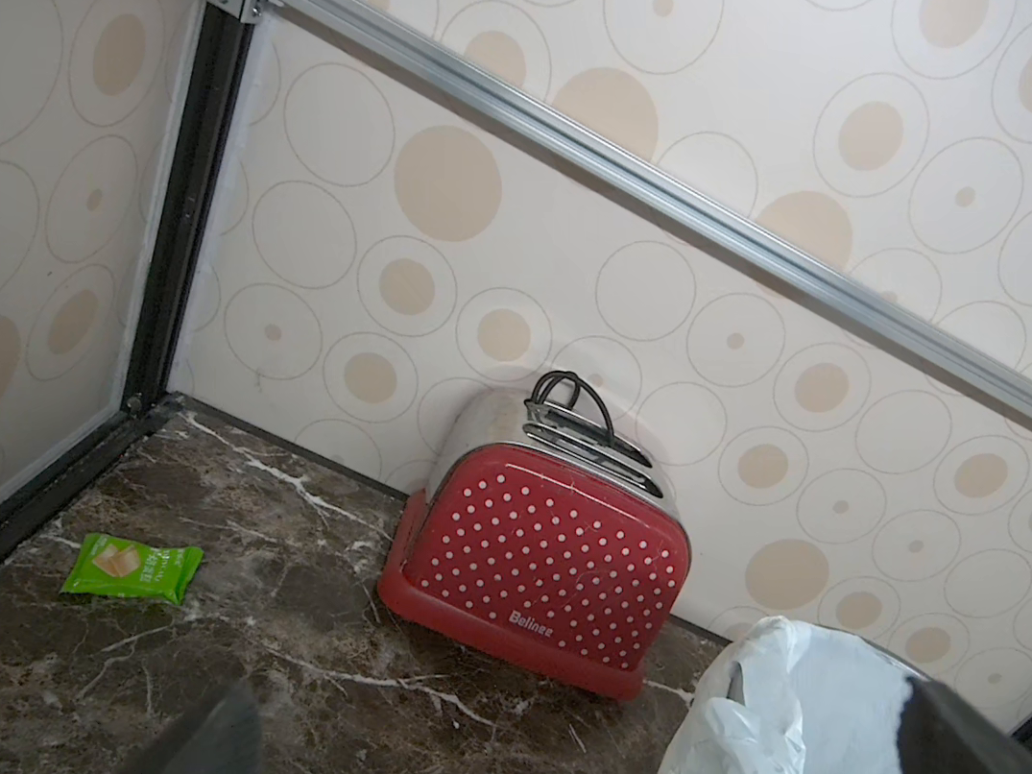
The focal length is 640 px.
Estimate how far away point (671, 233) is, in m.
0.650
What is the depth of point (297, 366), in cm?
71.3
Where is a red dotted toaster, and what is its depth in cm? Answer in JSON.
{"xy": [537, 564], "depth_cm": 58.1}
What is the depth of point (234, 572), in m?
0.557
